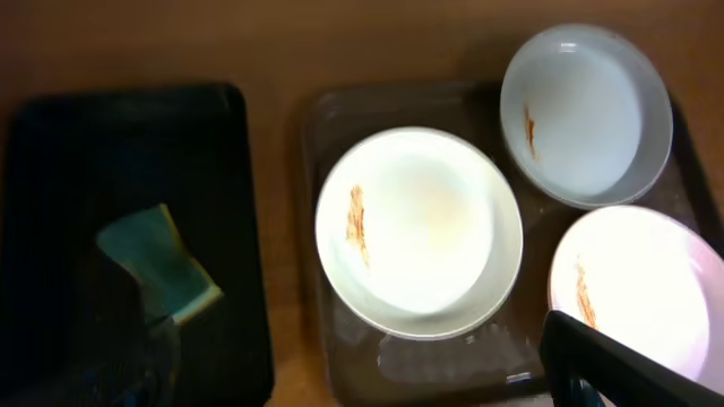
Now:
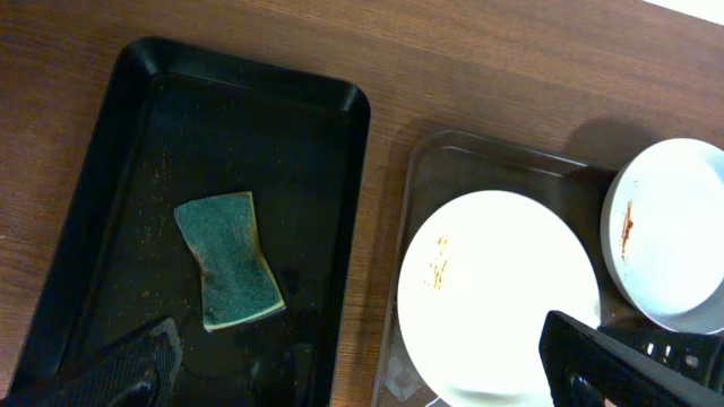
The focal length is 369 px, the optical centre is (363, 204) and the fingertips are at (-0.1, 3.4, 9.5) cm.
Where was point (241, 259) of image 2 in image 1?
[165, 262]
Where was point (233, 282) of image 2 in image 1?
[163, 283]
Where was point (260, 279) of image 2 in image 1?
[188, 275]
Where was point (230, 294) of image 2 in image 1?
[163, 294]
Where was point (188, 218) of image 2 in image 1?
[110, 241]
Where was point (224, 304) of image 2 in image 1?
[162, 305]
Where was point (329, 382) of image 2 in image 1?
[270, 353]
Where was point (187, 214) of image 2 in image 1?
[108, 237]
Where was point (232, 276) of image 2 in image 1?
[160, 279]
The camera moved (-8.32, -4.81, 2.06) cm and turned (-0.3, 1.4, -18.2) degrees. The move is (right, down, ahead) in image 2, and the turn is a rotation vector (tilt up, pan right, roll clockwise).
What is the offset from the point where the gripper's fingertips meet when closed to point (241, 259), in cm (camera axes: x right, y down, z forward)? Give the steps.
Same point in image 1: (165, 262)
Lens distortion: small
With the camera's turn undone = (165, 262) rotated by (0.3, -1.4, 18.2) degrees = (145, 194)
Parallax in x = 145 - 241 = -96 px
Pixels from centre = 145 - 363 = -218 px
Depth = (focal length * move right - pixels from centre * move ahead) / parallax = (369 * (-8.32) - (-218) * 2.06) / (-96) = (-3070.08 - (-449.08)) / (-96) = -2621 / (-96) = 27.3 cm
Right of the camera = (x - centre x) * depth / focal length = (241 - 363) * 27.3 / 369 = -9.0 cm
Down from the camera = (y - centre y) * depth / focal length = (259 - 204) * 27.3 / 369 = 4.1 cm
From the fingertips = (right, down, depth) - fingertips = (-9.0, 4.1, 27.3) - (-0.1, 3.4, 9.5) = (-8.9, 0.7, 17.8) cm
Between the fingers? no
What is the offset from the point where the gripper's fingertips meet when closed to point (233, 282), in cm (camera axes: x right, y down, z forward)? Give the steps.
Same point in image 1: (163, 283)
Lens distortion: small
With the camera's turn undone = (163, 283) rotated by (0.3, -1.4, 18.2) degrees = (137, 213)
Parallax in x = 137 - 233 = -96 px
Pixels from centre = 137 - 363 = -226 px
Depth = (focal length * move right - pixels from centre * move ahead) / parallax = (369 * (-8.32) - (-226) * 2.06) / (-96) = (-3070.08 - (-465.56)) / (-96) = -2604.52 / (-96) = 27.1 cm
Right of the camera = (x - centre x) * depth / focal length = (233 - 363) * 27.1 / 369 = -9.5 cm
Down from the camera = (y - centre y) * depth / focal length = (282 - 204) * 27.1 / 369 = 5.7 cm
From the fingertips = (right, down, depth) - fingertips = (-9.5, 5.7, 27.1) - (-0.1, 3.4, 9.5) = (-9.4, 2.3, 17.6) cm
Between the fingers? no
